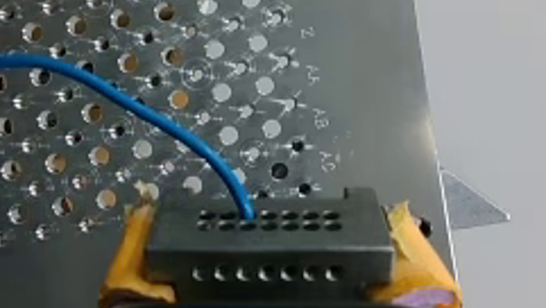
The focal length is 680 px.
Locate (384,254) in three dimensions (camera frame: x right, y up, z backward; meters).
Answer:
(0.018, -0.016, -0.110)

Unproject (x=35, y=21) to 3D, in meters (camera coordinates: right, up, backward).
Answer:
(-0.107, 0.060, -0.305)

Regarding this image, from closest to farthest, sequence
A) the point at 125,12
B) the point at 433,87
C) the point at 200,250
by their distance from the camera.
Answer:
the point at 200,250 < the point at 125,12 < the point at 433,87

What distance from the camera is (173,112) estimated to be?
0.308 m

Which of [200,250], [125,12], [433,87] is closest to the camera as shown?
[200,250]

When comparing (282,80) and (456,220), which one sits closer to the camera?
(282,80)

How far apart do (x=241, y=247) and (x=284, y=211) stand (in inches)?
0.54

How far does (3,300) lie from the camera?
0.310 meters

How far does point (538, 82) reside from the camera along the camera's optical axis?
1.073 feet

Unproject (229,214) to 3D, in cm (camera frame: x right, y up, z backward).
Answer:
(-0.7, -1.0, -11.9)

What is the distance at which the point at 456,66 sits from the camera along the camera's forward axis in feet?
1.070

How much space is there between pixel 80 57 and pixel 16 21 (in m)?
0.033

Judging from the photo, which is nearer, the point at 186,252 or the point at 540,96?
the point at 186,252

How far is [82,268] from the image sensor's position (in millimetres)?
311

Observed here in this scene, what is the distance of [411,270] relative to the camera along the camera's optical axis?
114 millimetres

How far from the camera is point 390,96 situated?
310 mm

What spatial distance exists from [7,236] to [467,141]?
0.220 metres

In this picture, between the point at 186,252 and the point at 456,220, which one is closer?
the point at 186,252

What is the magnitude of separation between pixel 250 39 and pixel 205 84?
0.029 metres

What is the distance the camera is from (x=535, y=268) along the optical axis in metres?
0.336

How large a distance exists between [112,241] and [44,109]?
67 mm

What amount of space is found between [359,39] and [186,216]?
208 mm

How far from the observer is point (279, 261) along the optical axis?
109mm
